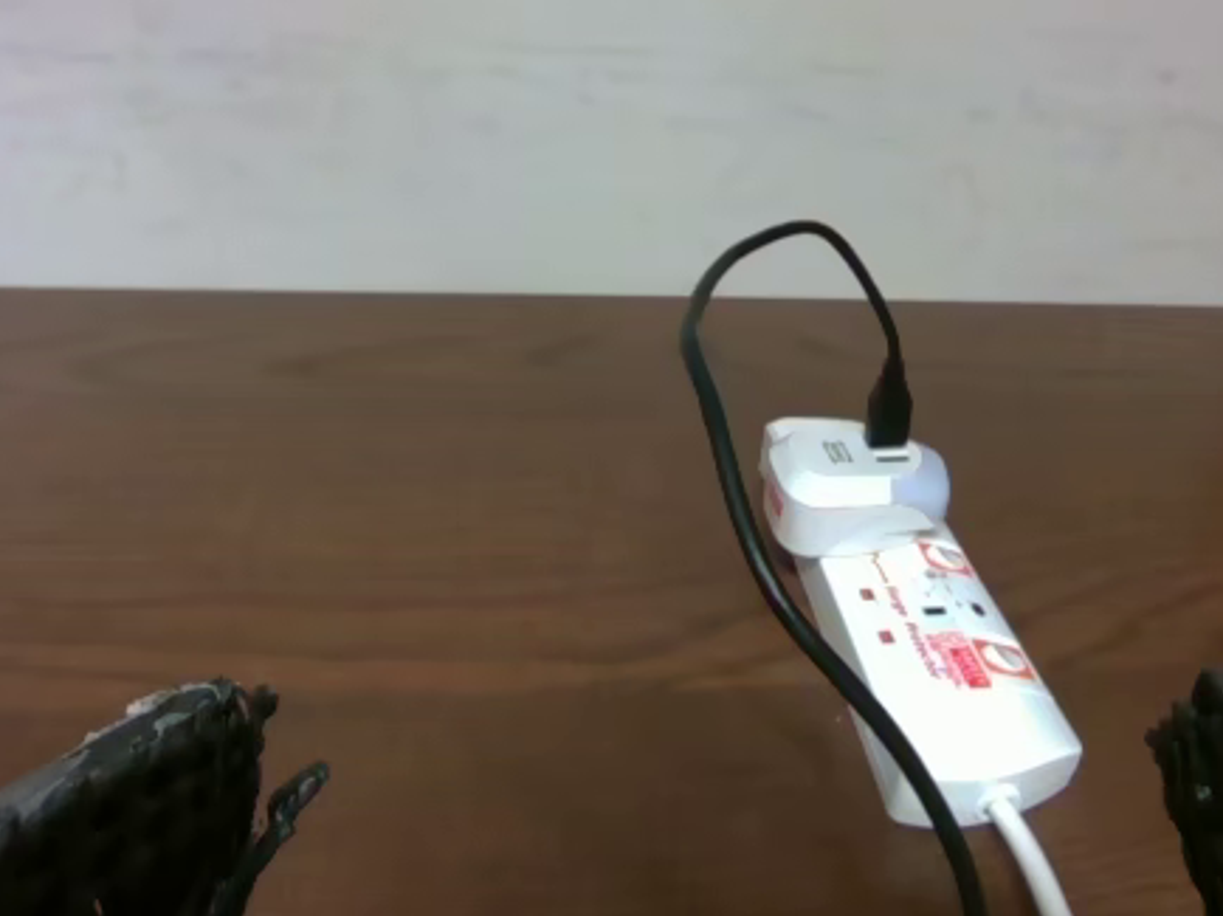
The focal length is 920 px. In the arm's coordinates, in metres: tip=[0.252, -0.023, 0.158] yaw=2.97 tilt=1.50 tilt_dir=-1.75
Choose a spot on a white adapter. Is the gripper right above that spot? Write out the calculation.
White adapter: at (843, 480)
Going straight down, the gripper lands: below the image
Error right in the image ≈ 0.061 m
Error up in the image ≈ 0.233 m
Image right, in the arm's axes = (cos(yaw), sin(yaw)) = (cos(2.97), sin(2.97)) = (-0.985, 0.171)
Image up, in the arm's axes = (-sin(yaw), cos(yaw)) = (-0.171, -0.985)
Move = error right * image right + error up * image up = 0.061 * (-0.985, 0.171) + 0.233 * (-0.171, -0.985) = (-0.100, -0.219) m
New position = tip + move = (0.252, -0.023) + (-0.100, -0.219) = (0.152, -0.242) m
Length of the move = sqrt((-0.100)^2 + (-0.219)^2) = 0.241 m
Lined up (within 0.02 m)? 0.241 >= 0.02, so no
